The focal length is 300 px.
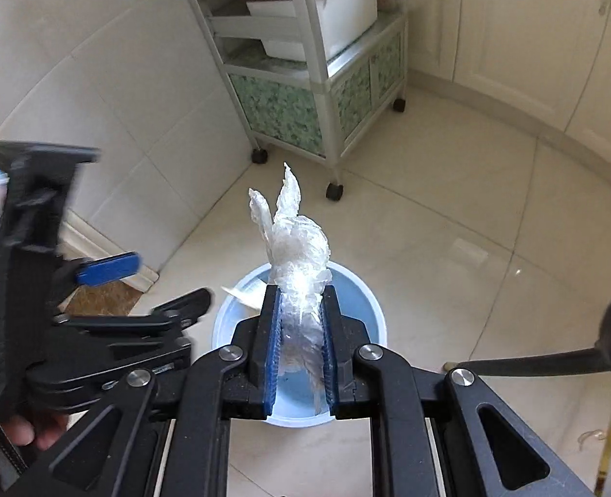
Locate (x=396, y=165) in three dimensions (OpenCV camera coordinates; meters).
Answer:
(0.260, -0.231, 0.804)

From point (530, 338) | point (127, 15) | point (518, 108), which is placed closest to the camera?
point (127, 15)

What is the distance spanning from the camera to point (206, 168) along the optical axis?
0.790 meters

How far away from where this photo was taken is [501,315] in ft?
1.903

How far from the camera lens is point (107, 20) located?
0.340 m

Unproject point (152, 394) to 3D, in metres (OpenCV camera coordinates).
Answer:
(-0.038, 0.038, 0.063)

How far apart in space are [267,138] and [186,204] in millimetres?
301

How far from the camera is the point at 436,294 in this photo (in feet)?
2.099

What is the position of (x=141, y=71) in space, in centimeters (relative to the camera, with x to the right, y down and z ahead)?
(-33.9, -35.9, 47.1)

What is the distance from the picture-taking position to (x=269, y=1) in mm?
385

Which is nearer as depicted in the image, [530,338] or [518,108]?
[530,338]

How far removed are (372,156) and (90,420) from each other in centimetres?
87.7

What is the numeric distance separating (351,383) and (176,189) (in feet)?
2.544

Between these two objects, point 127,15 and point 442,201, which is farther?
point 442,201

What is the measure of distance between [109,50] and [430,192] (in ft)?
2.725

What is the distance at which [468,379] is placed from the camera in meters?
0.066

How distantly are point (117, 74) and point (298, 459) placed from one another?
0.880 meters

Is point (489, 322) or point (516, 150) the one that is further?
point (516, 150)

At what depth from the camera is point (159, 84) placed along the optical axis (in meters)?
0.527

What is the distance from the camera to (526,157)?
722 millimetres

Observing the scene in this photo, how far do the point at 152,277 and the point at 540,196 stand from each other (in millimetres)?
1163

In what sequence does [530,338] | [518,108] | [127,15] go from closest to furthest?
[127,15] → [530,338] → [518,108]

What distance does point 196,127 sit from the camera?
683mm
